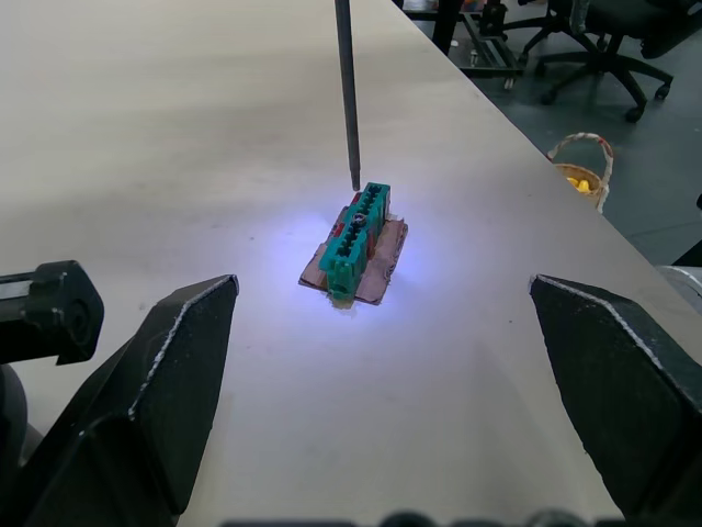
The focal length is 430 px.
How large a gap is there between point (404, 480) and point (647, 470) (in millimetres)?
53

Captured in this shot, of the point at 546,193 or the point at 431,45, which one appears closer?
the point at 546,193

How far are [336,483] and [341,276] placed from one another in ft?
0.19

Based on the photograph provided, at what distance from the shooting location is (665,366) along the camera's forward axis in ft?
0.20

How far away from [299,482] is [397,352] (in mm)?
44

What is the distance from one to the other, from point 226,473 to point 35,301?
0.207 ft

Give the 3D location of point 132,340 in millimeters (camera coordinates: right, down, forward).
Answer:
(-35, 12, 67)

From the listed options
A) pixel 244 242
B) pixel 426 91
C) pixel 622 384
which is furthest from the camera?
pixel 426 91

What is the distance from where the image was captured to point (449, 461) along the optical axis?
101mm

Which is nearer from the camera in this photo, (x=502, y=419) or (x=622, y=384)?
(x=622, y=384)

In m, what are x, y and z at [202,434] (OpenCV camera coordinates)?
(-0.026, 0.030, 0.074)

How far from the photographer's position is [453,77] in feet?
0.88

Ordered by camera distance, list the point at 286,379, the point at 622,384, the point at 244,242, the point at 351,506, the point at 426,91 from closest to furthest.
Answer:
the point at 622,384 → the point at 351,506 → the point at 286,379 → the point at 244,242 → the point at 426,91

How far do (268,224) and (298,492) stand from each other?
0.10 meters

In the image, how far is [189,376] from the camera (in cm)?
7.0

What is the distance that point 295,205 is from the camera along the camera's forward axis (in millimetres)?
178

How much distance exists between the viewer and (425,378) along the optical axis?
0.12 metres

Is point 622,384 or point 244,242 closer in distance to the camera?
point 622,384

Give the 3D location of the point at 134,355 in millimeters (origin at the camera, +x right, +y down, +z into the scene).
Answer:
(-33, 14, 64)

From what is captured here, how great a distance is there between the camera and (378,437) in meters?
0.11

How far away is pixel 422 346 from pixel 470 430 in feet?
0.09

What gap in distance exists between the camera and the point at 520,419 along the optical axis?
106 mm

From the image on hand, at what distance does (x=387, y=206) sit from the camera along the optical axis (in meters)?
0.16
